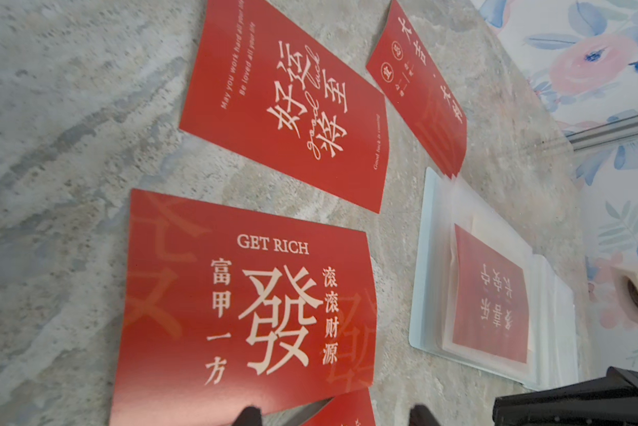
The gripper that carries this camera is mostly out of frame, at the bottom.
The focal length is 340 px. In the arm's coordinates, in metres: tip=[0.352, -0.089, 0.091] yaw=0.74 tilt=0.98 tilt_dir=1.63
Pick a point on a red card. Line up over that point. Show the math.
Red card: at (280, 104)
Going straight down, the gripper lands at: (216, 378)
Gap right in the picture ≈ 0.024 m
Gap up in the picture ≈ 0.130 m
Picture right, in the arm's axes = (cos(yaw), sin(yaw)) = (cos(0.74), sin(0.74)) = (0.738, 0.674)
Picture up, in the arm's axes = (-sin(yaw), cos(yaw)) = (-0.674, 0.738)
Move = gap right · picture right + gap up · picture up = 0.024 · (0.738, 0.674) + 0.130 · (-0.674, 0.738) = (-0.070, 0.112) m
Target = tip + move = (0.352, -0.089) + (-0.070, 0.112) = (0.282, 0.023) m
Length of the move = √((-0.070)² + 0.112²) = 0.132 m
Lined up already (within 0.02 m)? 0.132 ≥ 0.02, so no
